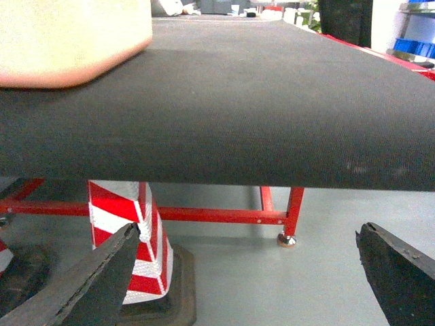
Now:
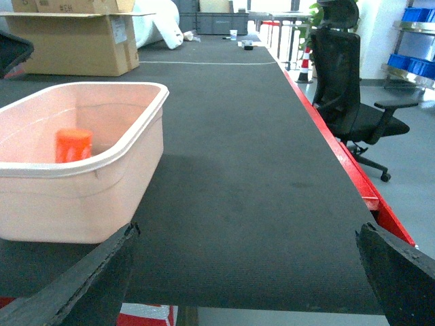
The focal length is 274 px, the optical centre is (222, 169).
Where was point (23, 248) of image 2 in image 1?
out of view
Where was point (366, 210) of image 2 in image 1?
[417, 74]
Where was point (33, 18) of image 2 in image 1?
out of view
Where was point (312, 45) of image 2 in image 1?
[319, 5]
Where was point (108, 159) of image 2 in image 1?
out of view
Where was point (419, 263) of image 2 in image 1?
on the gripper
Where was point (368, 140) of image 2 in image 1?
hidden
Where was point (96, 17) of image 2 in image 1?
out of view
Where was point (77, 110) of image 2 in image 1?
out of view
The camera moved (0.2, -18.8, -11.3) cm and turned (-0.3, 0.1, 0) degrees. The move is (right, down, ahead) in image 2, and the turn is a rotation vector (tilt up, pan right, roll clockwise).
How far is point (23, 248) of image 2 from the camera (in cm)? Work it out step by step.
Match in image 1: out of view, so can't triangulate
Depth ≈ 38.2 cm
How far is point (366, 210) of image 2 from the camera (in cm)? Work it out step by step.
Match in image 1: (417, 74)
Lens distortion: small
Corrected for the turn = (417, 74) rotated by (0.3, -0.1, 0) degrees = (417, 73)
Parallax in y = 73 - 210 = -137 px
Pixels from centre = 73 - 169 = -96 px
Depth = (focal length × move down - pixels from centre × move ahead) / parallax = (274 × (-18.8) - (-96) × (-11.3)) / (-137) = (-5151.2 - 1084.8) / (-137) = -6236 / (-137) = 45.5 cm
